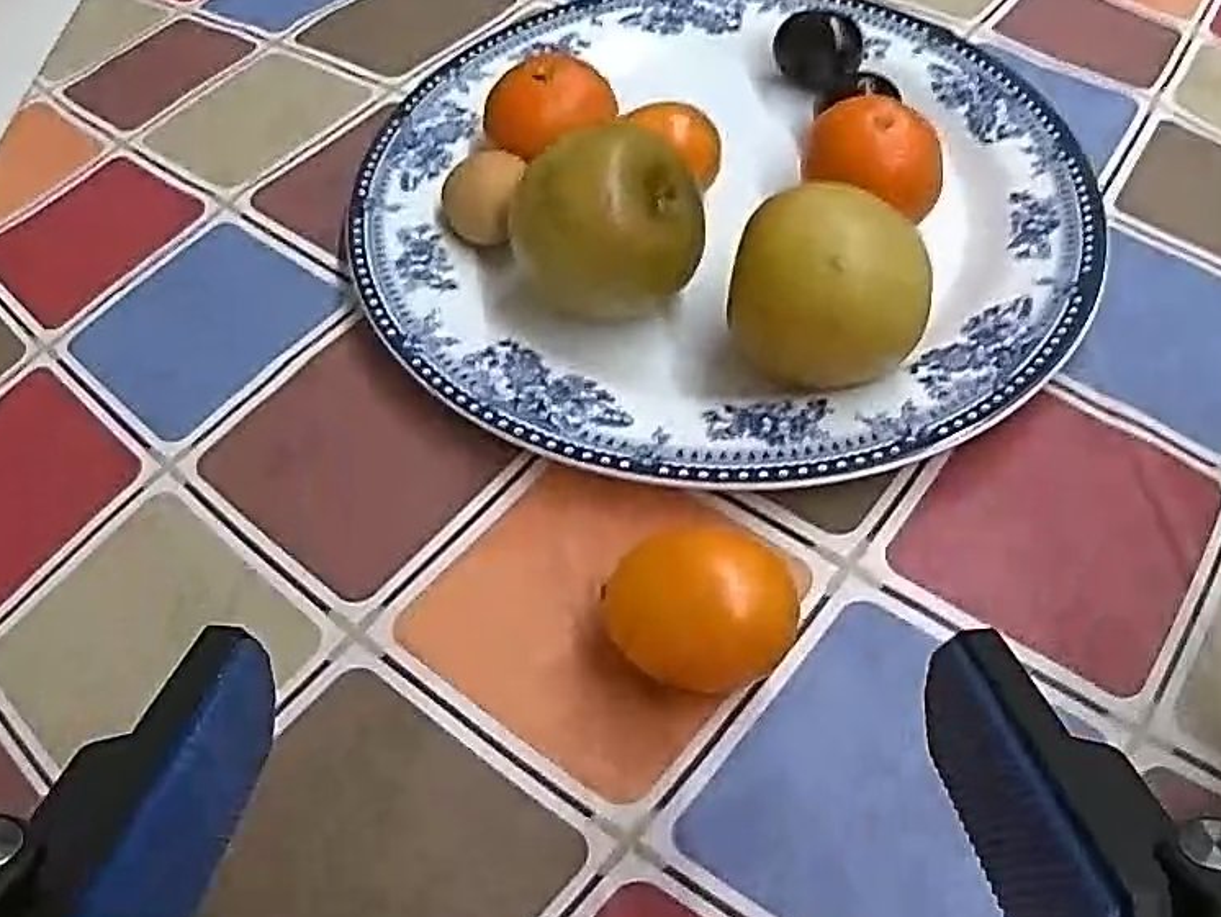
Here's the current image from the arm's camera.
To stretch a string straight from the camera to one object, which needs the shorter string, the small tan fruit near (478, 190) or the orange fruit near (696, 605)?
the orange fruit
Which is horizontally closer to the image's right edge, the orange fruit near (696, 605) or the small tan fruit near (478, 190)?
the orange fruit
